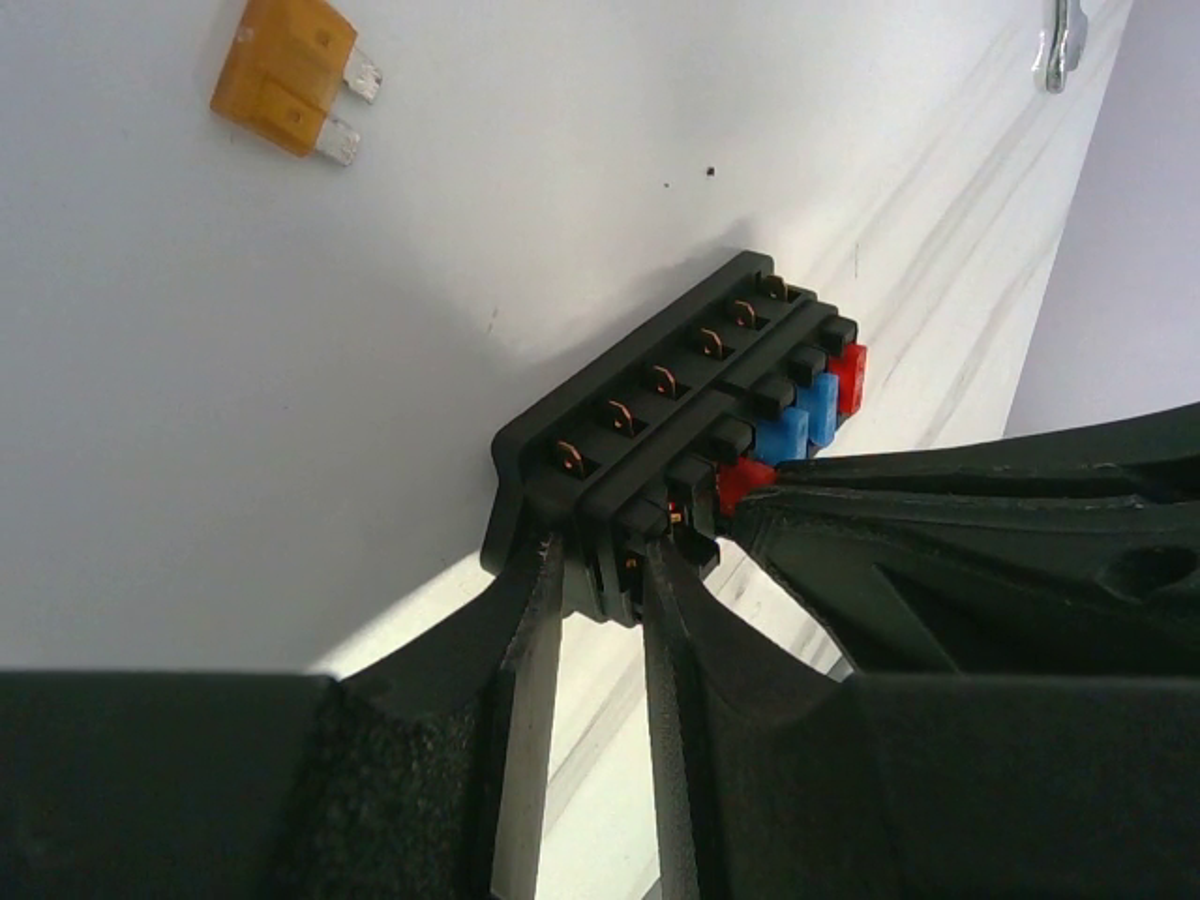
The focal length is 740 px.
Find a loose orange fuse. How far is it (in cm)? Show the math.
Position in the image: (282, 79)
Opposite edges: (229, 48), (372, 99)
Size in pixels = √((372 - 229)² + (99 - 48)²) = 152 px
Real size ≈ 1.9 cm
Distance = focal length × real size / size in pixels = 740 × 1.9 / 152 = 9.2 cm
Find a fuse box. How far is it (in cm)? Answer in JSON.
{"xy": [647, 404], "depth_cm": 15.5}
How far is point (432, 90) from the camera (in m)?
0.110
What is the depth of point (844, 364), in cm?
18.0
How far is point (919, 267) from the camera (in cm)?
30.1
